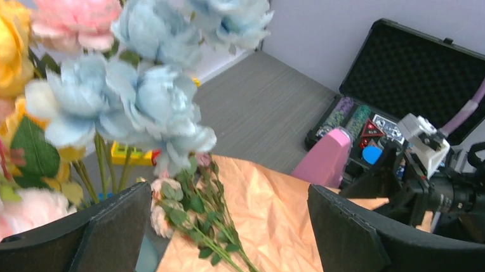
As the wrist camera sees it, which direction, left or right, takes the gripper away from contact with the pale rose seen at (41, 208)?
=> right
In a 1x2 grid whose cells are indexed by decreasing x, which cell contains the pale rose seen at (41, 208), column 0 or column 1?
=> column 1
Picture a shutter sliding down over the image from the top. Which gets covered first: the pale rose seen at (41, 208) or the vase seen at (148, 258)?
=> the pale rose
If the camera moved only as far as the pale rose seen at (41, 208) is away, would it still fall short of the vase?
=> yes
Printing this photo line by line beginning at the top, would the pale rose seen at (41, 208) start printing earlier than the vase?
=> yes
